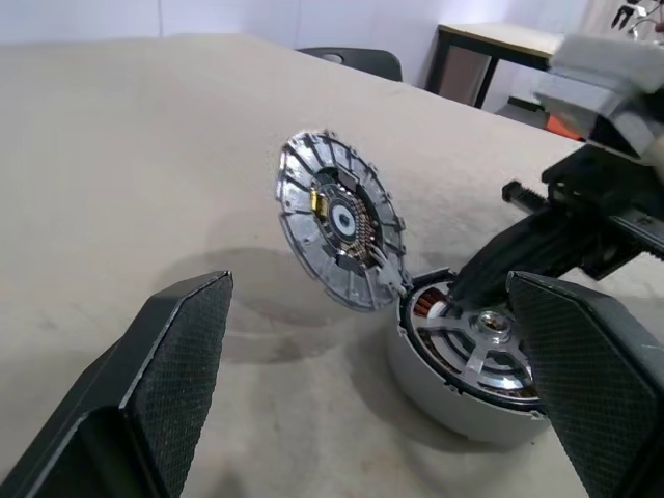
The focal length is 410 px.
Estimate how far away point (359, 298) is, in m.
0.167
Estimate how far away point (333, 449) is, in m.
0.162
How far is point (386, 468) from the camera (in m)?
0.158
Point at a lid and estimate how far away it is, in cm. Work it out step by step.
Location: (342, 227)
Edges: (297, 135), (383, 306)
Size in pixels = sqrt((383 - 297)^2 + (306 - 135)^2) = 191 px
True size: about 8.2 cm
Distance = focal length * true size / size in pixels = 410 * 8.2 / 191 = 17.6 cm
